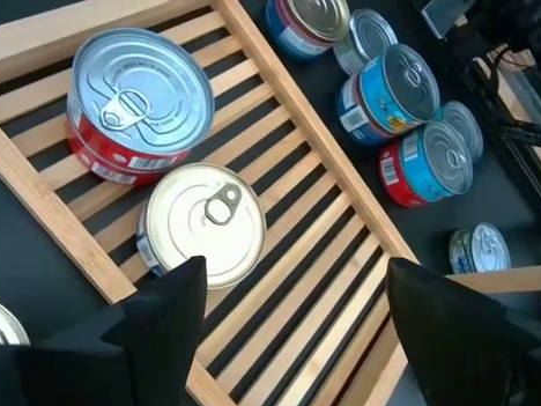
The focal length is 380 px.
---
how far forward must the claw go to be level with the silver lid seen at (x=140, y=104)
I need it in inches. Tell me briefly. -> Roughly 5.5 in ahead of the tips.
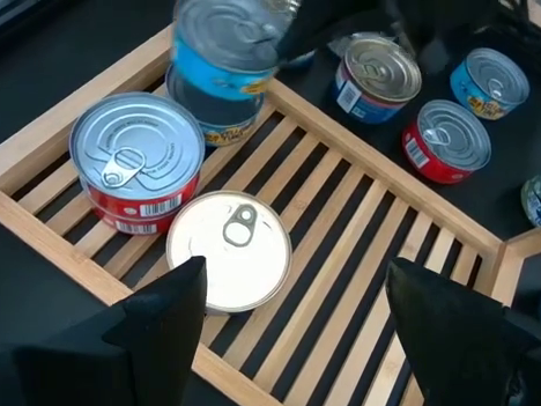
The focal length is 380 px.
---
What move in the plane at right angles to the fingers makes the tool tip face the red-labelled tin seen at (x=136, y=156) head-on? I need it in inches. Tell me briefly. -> Approximately 3.7 in left and 0.2 in up.
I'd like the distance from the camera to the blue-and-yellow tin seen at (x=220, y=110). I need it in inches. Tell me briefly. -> Close to 11.6 in.
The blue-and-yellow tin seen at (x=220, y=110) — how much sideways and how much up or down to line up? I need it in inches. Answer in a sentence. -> The move is 1.8 in left and 1.2 in up.
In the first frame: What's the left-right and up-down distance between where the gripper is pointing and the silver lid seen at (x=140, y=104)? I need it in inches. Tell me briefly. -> 3.4 in left and 1.5 in up, then it's aligned.
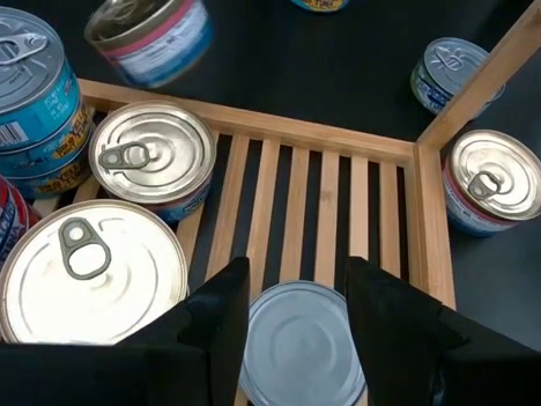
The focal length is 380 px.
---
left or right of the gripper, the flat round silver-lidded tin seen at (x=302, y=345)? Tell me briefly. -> Going by the photo, right.
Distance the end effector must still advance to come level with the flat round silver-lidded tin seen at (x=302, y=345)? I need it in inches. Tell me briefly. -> 3.4 in.
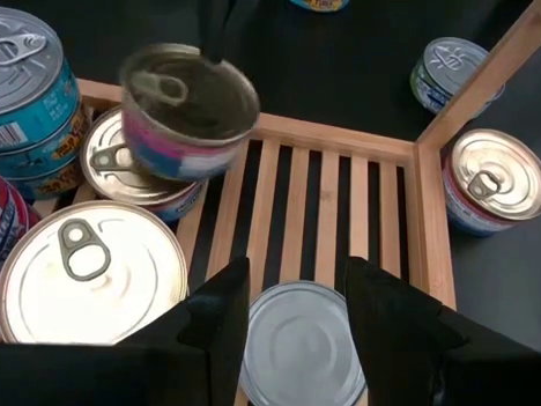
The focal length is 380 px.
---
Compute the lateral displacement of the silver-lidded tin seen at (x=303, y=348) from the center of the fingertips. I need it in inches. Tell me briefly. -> Should be 0.5 in right.
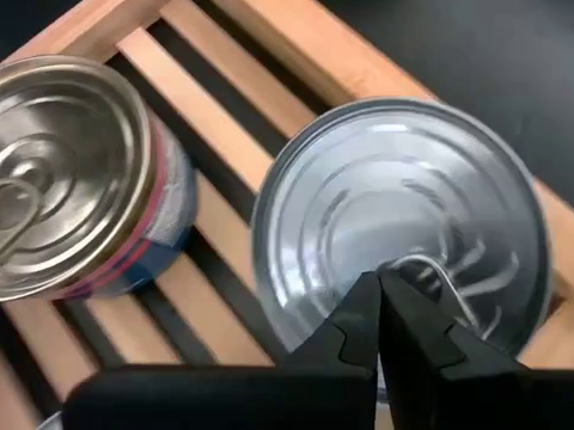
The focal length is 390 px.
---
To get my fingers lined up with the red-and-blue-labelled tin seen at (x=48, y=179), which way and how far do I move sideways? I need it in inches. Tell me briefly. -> Just about 4.3 in left.
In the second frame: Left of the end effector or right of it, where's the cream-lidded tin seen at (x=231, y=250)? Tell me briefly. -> Left, that's it.
